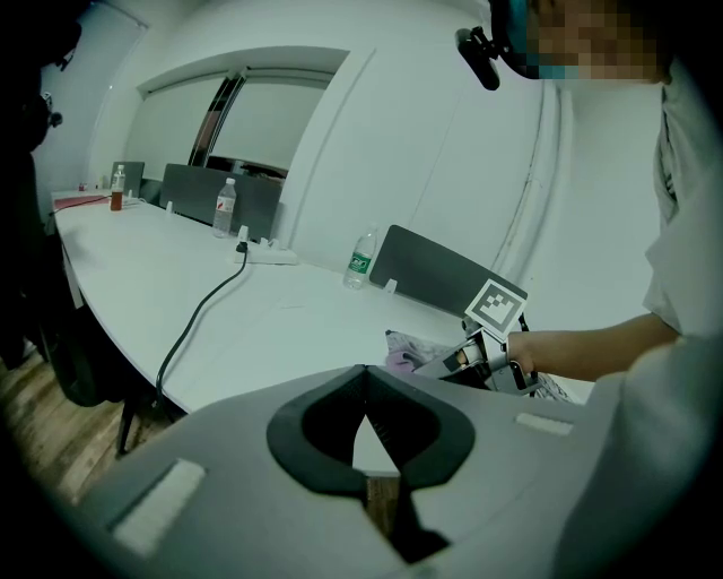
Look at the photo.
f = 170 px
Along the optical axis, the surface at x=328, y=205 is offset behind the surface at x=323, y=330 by 35.7 cm.
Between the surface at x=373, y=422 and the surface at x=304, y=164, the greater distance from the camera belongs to the surface at x=304, y=164.
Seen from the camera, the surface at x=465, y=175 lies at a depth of 63.2 cm.
